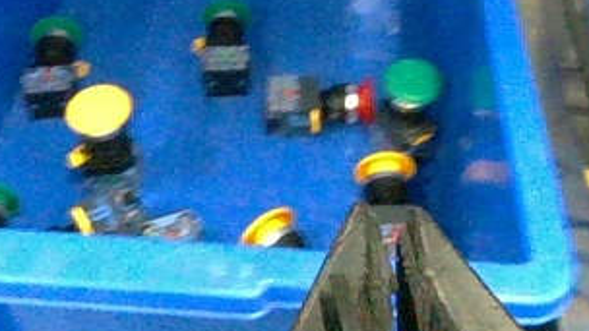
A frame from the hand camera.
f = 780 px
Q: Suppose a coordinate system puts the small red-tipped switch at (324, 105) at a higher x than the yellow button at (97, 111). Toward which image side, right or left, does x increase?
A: Right.
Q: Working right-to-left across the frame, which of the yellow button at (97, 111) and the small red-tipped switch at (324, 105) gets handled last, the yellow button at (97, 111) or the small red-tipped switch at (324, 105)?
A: The yellow button.
